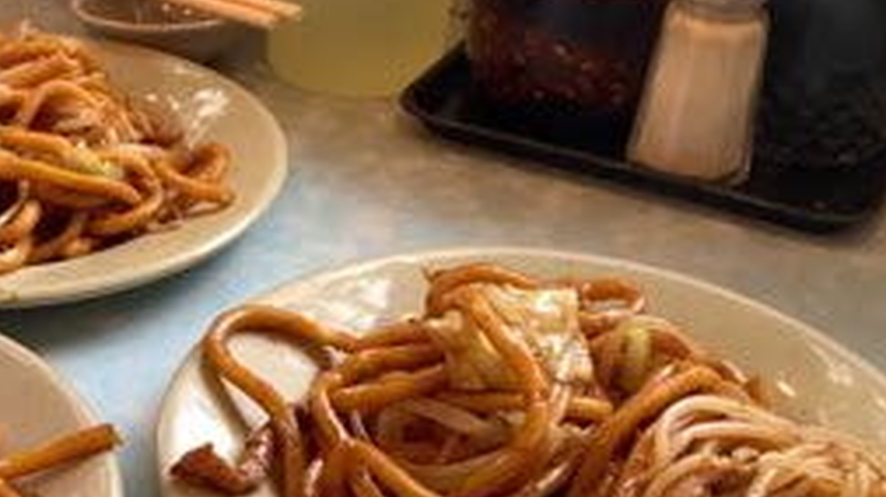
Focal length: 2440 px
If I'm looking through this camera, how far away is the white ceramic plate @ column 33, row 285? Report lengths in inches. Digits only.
33.0
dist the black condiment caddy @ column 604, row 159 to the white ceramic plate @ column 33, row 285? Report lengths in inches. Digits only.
9.3
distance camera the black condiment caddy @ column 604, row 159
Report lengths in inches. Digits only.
36.4
